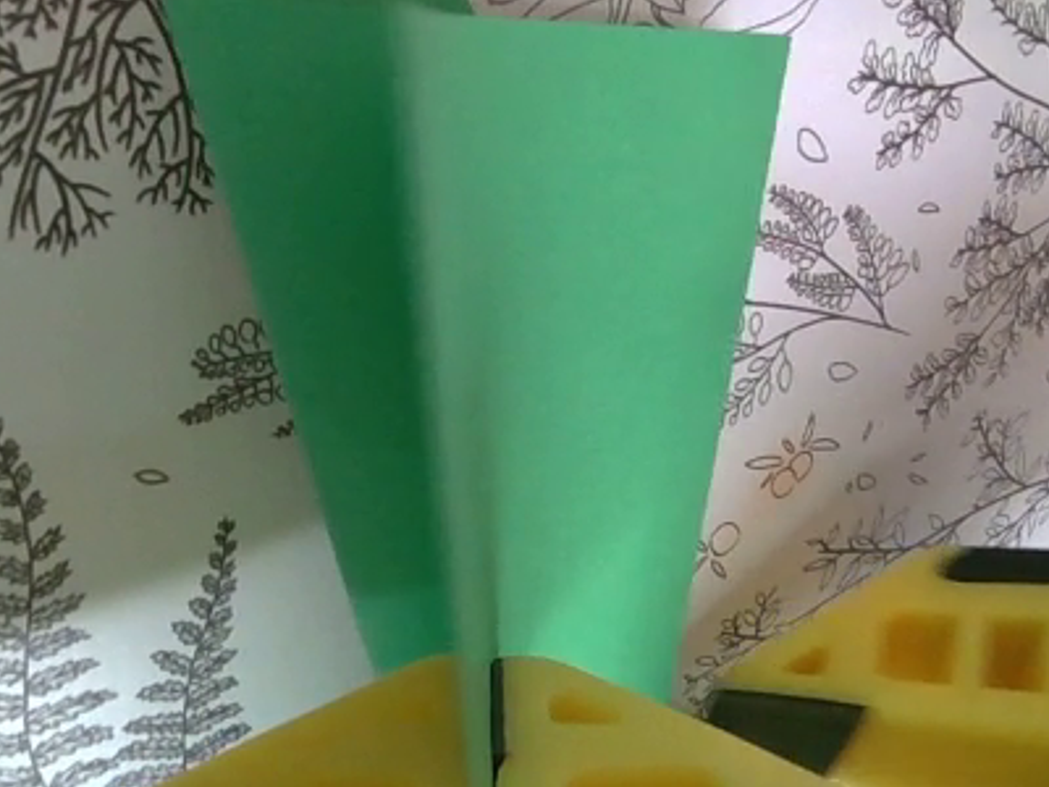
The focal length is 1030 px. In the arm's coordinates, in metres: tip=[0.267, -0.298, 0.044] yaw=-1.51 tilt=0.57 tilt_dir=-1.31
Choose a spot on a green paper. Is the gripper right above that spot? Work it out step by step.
Green paper: pixel (586, 158)
Where the gripper would land: (380, 591)
Offset right in the image ≈ 0.023 m
Offset up in the image ≈ 0.046 m
Image right, in the arm's axes = (cos(yaw), sin(yaw)) = (cos(-1.51), sin(-1.51)) = (0.061, -0.998)
Image up, in the arm's axes = (-sin(yaw), cos(yaw)) = (0.998, 0.061)
Move = offset right * image right + offset up * image up = 0.023 * (0.061, -0.998) + 0.046 * (0.998, 0.061) = (0.047, -0.020) m
Goal = tip + move = (0.267, -0.298) + (0.047, -0.020) = (0.314, -0.318) m
Length of the move = sqrt(0.047^2 + (-0.020)^2) = 0.051 m
Lined up (within 0.02 m)? 0.051 >= 0.02, so no
